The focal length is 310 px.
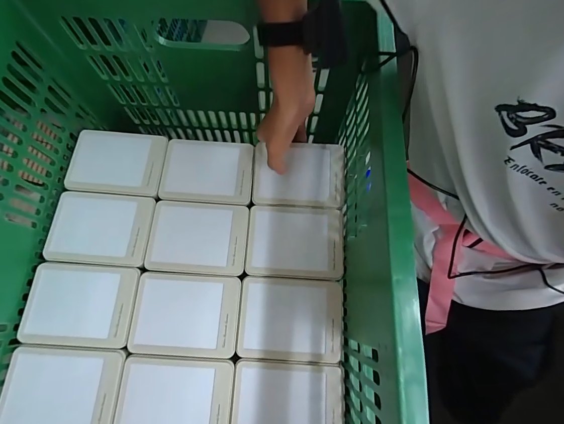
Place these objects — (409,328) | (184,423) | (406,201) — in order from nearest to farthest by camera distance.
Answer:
(409,328) < (406,201) < (184,423)

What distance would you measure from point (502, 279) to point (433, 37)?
33.2cm

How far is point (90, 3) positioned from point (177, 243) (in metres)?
0.316

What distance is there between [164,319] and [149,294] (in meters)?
0.040

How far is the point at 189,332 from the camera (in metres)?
0.404

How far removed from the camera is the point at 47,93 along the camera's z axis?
1.396 ft

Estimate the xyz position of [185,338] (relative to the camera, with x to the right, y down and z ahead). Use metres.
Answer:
(-0.127, 0.166, 0.402)

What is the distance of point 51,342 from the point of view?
1.284 ft

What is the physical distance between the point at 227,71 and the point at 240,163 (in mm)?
139

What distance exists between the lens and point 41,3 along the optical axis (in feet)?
1.229

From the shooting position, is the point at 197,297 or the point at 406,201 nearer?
the point at 406,201

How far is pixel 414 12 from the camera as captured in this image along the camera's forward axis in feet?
0.815

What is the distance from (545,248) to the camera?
0.315 m

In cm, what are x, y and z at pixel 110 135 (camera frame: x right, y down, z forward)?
(-27.1, -12.0, 48.3)

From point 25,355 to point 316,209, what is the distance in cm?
42.4

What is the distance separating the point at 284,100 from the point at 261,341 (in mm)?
307

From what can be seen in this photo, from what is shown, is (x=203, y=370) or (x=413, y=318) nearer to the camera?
(x=413, y=318)

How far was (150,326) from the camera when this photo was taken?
1.326 feet

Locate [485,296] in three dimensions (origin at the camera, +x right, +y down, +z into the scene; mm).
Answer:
(301, 125, 452)

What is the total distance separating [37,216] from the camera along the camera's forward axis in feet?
1.384

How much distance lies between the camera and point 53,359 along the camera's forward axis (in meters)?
0.384

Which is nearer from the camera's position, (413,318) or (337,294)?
(413,318)

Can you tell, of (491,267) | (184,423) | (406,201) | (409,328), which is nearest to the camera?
(409,328)
